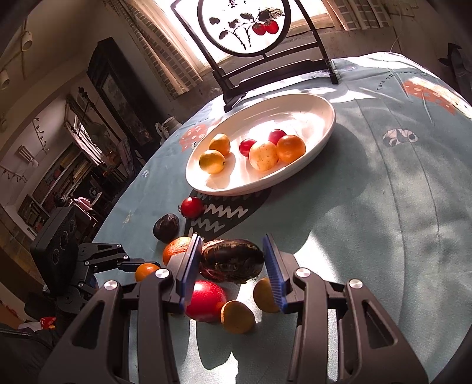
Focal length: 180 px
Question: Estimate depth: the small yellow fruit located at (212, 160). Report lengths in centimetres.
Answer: Roughly 26.9 centimetres.

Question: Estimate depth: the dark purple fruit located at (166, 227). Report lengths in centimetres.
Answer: Roughly 23.9 centimetres.

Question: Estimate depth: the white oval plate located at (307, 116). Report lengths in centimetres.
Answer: Roughly 27.1 centimetres.

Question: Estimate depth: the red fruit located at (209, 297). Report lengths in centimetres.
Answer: Roughly 12.4 centimetres.

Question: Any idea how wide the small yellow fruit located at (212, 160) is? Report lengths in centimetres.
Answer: Roughly 4.1 centimetres.

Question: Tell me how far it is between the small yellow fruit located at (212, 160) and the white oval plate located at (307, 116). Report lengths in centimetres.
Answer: Roughly 17.7 centimetres.

